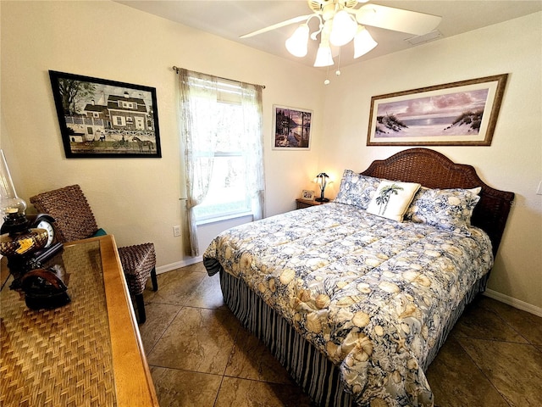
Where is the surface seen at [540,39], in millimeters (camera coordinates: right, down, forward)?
(2132, -1295, 1730)

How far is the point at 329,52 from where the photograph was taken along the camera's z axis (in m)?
1.56

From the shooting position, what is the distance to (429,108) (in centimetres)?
233

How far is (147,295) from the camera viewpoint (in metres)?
2.08

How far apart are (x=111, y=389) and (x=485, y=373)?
209 cm

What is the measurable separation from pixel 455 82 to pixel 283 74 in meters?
1.85

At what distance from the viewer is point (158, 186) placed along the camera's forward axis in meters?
2.24

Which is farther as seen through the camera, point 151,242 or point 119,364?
point 151,242

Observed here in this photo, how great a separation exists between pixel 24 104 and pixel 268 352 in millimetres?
2499

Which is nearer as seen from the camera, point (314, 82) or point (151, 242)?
point (151, 242)

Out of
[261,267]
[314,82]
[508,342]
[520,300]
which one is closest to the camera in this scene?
[261,267]

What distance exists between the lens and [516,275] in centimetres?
201

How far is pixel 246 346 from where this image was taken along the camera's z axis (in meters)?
1.59

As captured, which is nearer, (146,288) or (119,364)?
(119,364)

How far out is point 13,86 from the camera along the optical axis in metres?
1.54

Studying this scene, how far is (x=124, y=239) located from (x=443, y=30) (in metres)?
3.62

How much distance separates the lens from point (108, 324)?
779 mm

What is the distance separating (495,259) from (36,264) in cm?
338

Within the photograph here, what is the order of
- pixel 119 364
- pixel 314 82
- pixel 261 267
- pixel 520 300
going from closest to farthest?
pixel 119 364 < pixel 261 267 < pixel 520 300 < pixel 314 82

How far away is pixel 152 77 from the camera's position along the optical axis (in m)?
2.02

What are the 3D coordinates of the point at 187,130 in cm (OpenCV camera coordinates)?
(-84, -74, 221)

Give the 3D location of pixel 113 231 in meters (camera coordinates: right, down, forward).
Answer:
(-1.50, 0.26, 2.08)

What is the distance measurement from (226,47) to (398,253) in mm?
2559
